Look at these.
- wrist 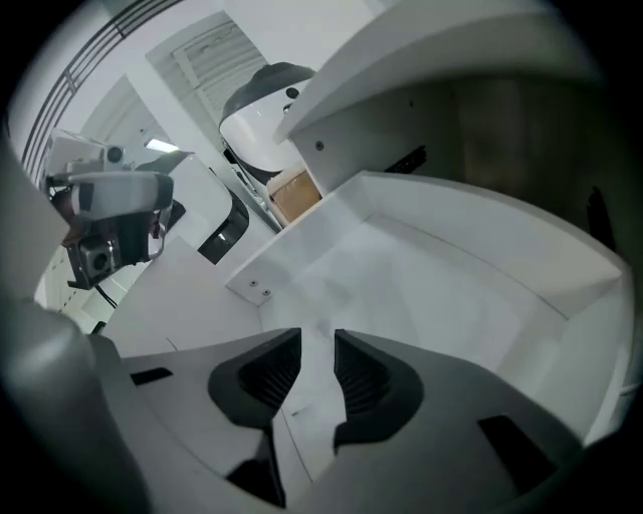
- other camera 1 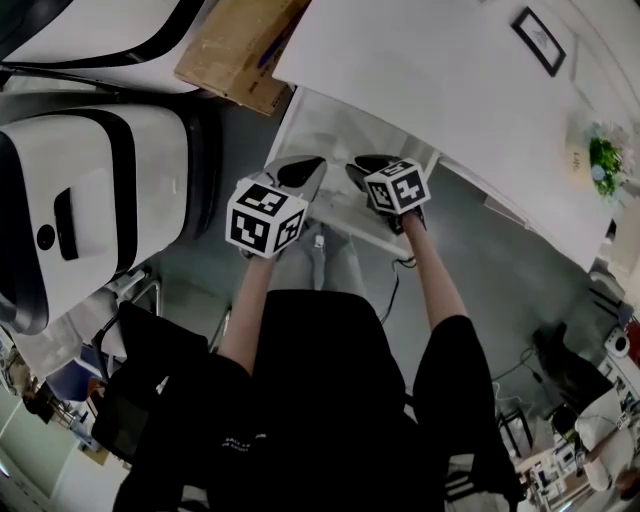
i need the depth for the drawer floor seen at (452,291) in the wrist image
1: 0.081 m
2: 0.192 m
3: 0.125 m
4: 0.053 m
3
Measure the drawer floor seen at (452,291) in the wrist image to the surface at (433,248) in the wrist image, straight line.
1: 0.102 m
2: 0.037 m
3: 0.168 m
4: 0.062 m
4
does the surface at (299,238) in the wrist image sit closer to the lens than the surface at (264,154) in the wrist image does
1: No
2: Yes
2
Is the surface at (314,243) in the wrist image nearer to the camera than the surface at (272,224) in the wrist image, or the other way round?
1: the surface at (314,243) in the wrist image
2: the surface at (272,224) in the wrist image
1
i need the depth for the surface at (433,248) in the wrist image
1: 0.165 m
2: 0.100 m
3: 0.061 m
1
